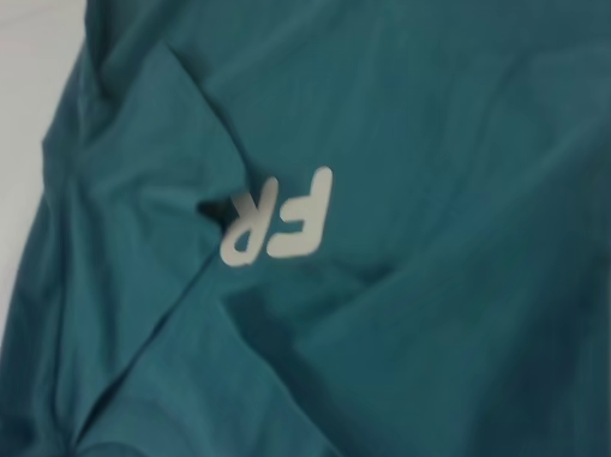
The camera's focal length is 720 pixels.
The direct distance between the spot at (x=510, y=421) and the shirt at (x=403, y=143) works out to 14.2 cm.
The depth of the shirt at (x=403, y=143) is 34.1 cm.
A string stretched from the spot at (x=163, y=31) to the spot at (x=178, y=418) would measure 28.5 cm.
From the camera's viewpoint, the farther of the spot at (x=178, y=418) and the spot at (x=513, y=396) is the spot at (x=178, y=418).
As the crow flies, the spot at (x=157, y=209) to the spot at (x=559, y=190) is 24.5 cm.
